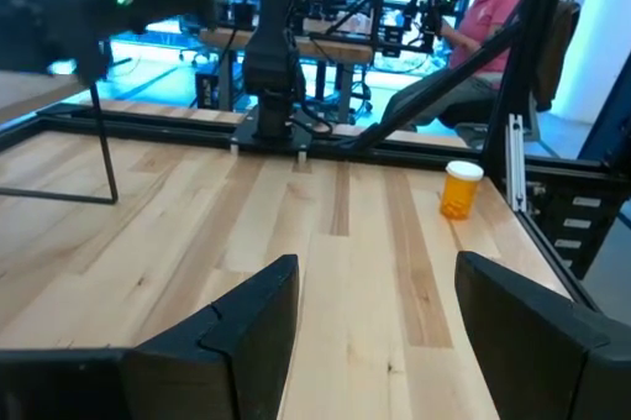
range to the white cap from gripper tips ... 0.434 m.
